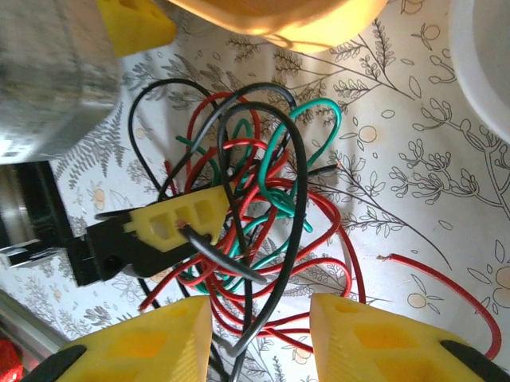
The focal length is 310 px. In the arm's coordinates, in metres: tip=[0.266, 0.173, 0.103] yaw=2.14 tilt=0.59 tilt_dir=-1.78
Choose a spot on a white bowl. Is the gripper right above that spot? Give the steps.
White bowl: pixel (488, 20)
Going straight down, the gripper lands at: (329, 248)
Offset right in the picture: about 0.073 m
Offset up in the picture: about 0.109 m
Picture right, in the arm's axes = (cos(yaw), sin(yaw)) = (cos(2.14), sin(2.14)) = (-0.539, 0.842)
Picture up, in the arm's axes = (-sin(yaw), cos(yaw)) = (-0.842, -0.539)
Move = offset right * picture right + offset up * picture up = 0.073 * (-0.539, 0.842) + 0.109 * (-0.842, -0.539) = (-0.131, 0.003) m
Target = tip + move = (0.266, 0.173) + (-0.131, 0.003) = (0.135, 0.176) m
Distance to move = sqrt((-0.131)^2 + 0.003^2) = 0.131 m
Lined up (within 0.02 m)? 0.131 >= 0.02, so no
